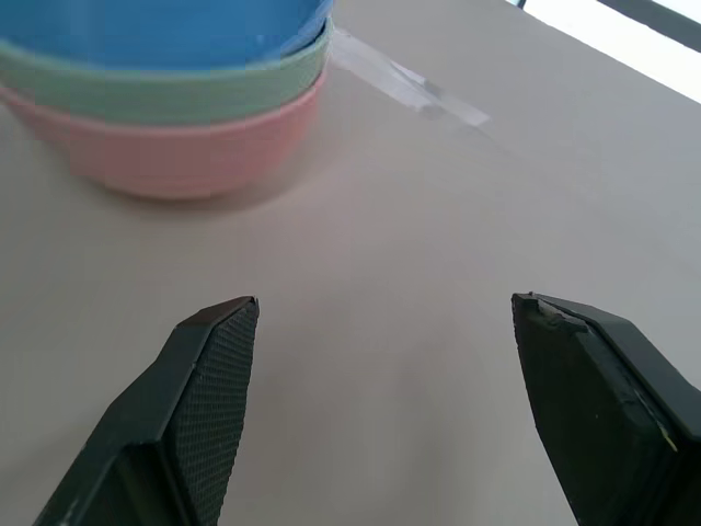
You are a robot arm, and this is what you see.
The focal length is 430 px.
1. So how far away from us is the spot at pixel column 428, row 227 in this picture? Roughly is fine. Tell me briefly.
24 centimetres.
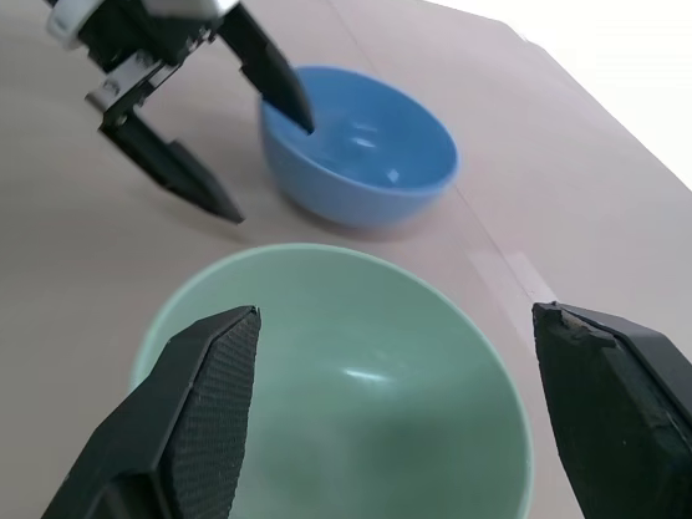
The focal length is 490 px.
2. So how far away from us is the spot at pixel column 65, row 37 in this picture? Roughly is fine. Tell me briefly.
20 centimetres.
